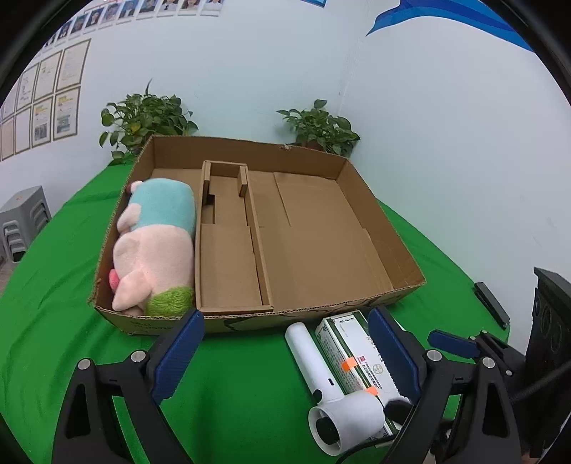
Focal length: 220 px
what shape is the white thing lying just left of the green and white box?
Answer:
It's long and narrow, like a slim rod.
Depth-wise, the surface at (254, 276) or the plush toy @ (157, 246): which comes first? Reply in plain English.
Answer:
The plush toy @ (157, 246) is in front.
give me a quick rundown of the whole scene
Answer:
A green-covered table holds an open brown cardboard box with a soft toy in its left side and a smaller cardboard piece next to it. A white stick-like item and a green and white box lie in front, near the black gripper fingers. Behind are two leafy plants and pale walls, with framed papers on the left and a grey stool off to the side.
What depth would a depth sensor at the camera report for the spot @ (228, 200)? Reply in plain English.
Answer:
Maybe 38.3 cm.
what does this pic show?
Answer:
A black gripper over a green-covered table with a cardboard box holding a plush toy, plus a few items lying in front of it.
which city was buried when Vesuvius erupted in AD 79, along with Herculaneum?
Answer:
Pompeii
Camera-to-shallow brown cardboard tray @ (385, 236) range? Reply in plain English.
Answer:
It's about 42.9 cm away.
